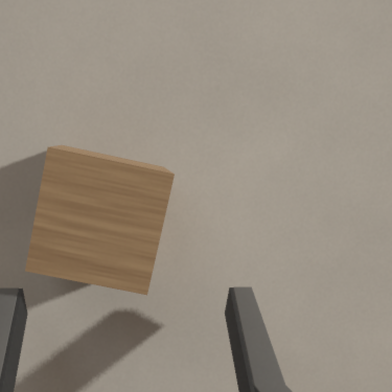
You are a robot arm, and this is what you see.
Q1. Depth of the block located at [98, 219] from the viewer?
A1. The camera depth at the block located at [98, 219] is 10.4 centimetres.

Q2. How far does the point at [235, 266] lie from the point of view of this shot?
A2. The point at [235, 266] appears at a camera distance of 13.6 centimetres.

Q3. How far away does the point at [259, 183] sit from the point where this was shot?
A3. Along the camera's viewing axis, the point at [259, 183] is 13.4 centimetres out.

Q4. How far away from the viewer does the point at [322, 375] sit?
A4. From the look of it, the point at [322, 375] is 14.3 centimetres from the camera.

